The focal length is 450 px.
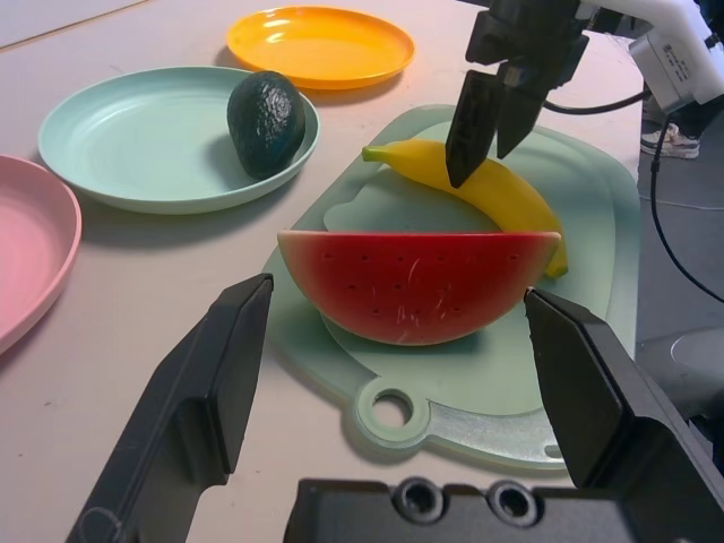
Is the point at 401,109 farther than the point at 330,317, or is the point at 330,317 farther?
the point at 401,109

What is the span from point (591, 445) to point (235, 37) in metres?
0.54

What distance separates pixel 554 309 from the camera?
0.11 m

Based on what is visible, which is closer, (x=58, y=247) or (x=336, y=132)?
(x=58, y=247)

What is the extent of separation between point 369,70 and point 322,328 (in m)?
0.34

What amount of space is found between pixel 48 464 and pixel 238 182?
0.21 m

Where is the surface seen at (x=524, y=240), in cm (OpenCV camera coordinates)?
(7.6, -1.6, 20.7)

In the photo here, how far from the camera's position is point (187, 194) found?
12.57 inches

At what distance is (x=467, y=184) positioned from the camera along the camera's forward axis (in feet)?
1.06

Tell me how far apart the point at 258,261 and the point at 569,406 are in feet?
0.72

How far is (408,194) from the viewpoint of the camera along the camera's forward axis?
1.119 feet

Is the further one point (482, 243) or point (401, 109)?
point (401, 109)

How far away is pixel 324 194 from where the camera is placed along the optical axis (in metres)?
0.33

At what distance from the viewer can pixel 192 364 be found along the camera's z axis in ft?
0.28

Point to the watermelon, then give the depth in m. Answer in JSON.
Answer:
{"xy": [420, 283], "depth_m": 0.212}

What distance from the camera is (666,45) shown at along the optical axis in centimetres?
28.1

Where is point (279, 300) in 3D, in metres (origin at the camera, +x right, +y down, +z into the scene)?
(-0.047, 0.015, 0.261)

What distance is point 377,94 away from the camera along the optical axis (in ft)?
1.50
